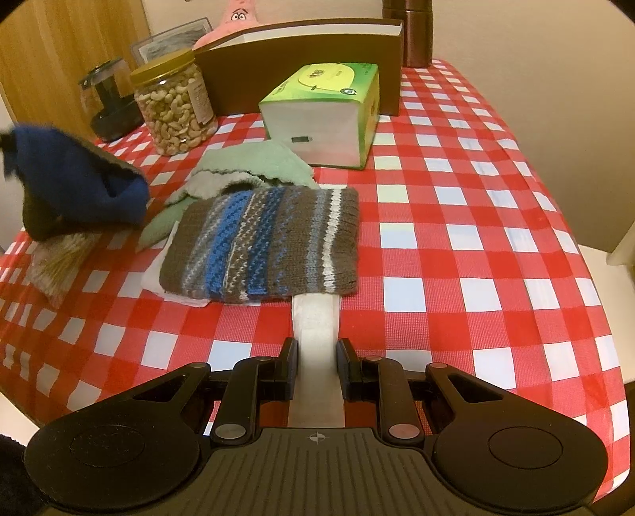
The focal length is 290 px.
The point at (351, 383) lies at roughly 0.09 m from the camera.
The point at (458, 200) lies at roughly 0.25 m from the camera.
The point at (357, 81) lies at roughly 0.25 m from the camera.
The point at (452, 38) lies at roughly 0.51 m from the camera.
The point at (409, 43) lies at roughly 0.47 m from the camera.
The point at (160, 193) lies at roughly 0.31 m from the camera.
